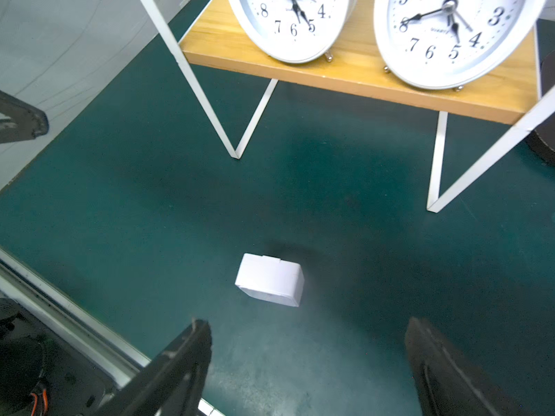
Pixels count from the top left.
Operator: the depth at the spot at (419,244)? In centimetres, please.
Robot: 27.7 centimetres
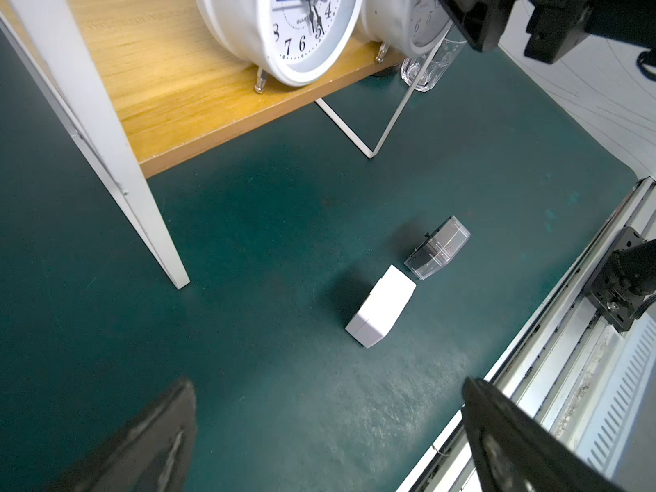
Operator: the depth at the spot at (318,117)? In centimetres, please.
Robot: 38.8 centimetres
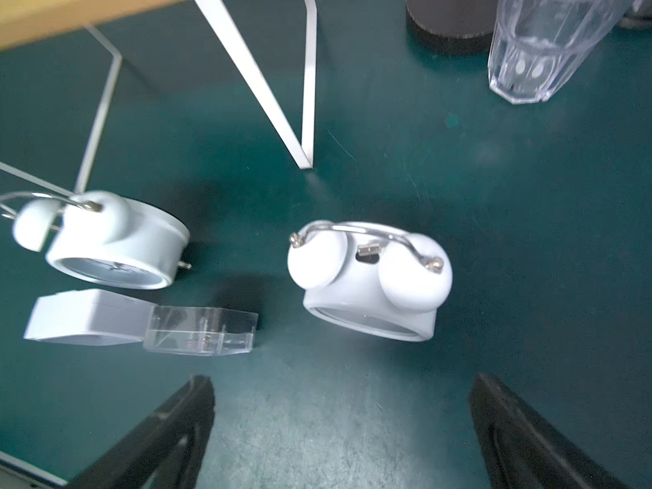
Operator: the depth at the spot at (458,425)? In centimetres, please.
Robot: 18.9 centimetres
